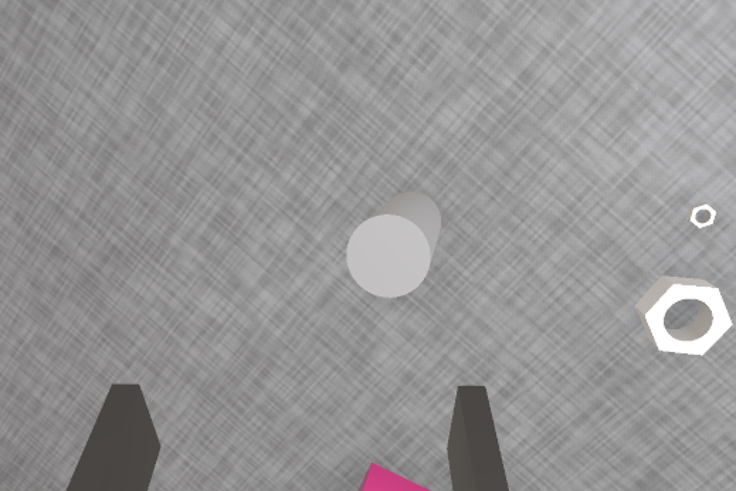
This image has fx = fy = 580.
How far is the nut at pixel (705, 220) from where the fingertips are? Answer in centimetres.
23.7cm.
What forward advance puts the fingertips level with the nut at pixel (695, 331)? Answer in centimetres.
12.7cm.
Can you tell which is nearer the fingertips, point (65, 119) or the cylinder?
The cylinder.
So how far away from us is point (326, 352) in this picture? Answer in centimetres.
32.0cm.
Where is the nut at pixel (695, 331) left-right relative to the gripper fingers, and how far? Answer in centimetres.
Right by 17.0cm.
